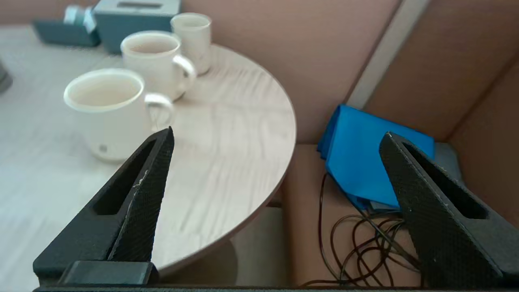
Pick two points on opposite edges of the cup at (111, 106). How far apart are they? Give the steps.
Real size ~ 10.2 cm
Edge pixels: (83, 135), (141, 77)
Size in pixels = sqrt((141 - 83)**2 + (135 - 77)**2) = 82 px
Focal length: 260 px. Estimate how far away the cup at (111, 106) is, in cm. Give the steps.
Depth = focal length * real size / size in pixels = 260 * 10.2 / 82 = 32.3 cm
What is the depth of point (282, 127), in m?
0.443
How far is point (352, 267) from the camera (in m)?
0.609
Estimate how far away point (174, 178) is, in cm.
35.4
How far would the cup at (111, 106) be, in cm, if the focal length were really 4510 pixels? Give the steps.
Depth = focal length * real size / size in pixels = 4510 * 10.2 / 82 = 561.0 cm
